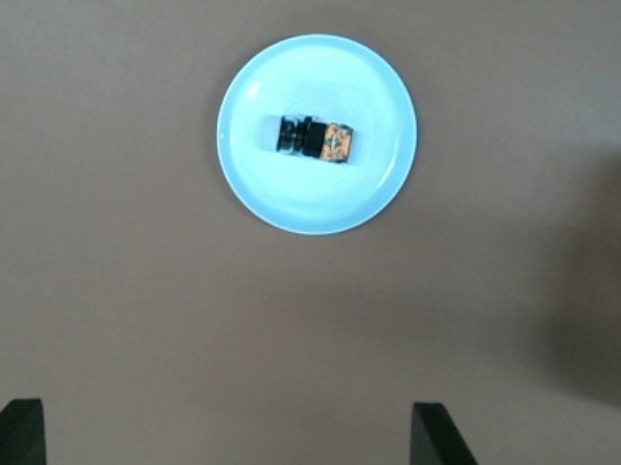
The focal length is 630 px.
- How wide is the blue plate, so I know how far to open the claw?
A. 18.5 cm
B. 11.4 cm
C. 7.0 cm
- A
- Depth reading at the blue plate?
A. 30.6 cm
B. 58.5 cm
- B
